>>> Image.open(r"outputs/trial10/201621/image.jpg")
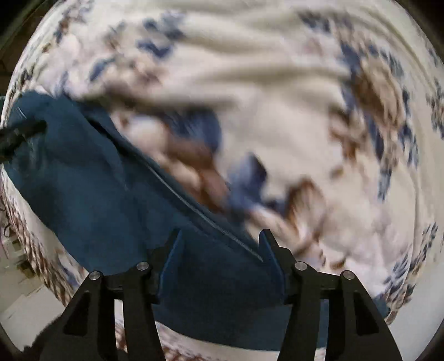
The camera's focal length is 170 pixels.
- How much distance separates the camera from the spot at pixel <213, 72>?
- That's 154 mm.
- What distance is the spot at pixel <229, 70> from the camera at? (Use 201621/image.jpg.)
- Looks like 151 mm.
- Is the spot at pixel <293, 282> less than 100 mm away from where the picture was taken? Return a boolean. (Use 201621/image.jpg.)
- True
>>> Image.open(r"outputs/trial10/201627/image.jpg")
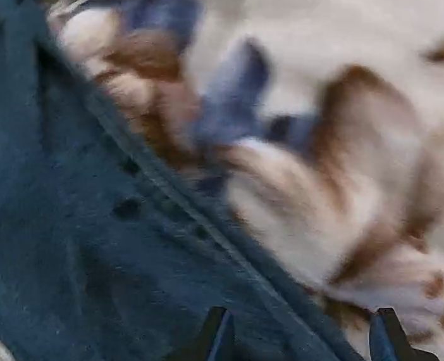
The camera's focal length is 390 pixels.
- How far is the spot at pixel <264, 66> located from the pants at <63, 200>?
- The distance is about 115 mm.
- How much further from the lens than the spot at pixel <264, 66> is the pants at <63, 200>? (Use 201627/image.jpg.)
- 49 mm, approximately.
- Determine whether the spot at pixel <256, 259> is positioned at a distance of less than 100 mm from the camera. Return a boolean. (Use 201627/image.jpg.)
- False
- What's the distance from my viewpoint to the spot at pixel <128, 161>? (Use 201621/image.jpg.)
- It's 178 mm away.
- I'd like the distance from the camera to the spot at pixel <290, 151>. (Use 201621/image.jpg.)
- Roughly 162 mm from the viewpoint.
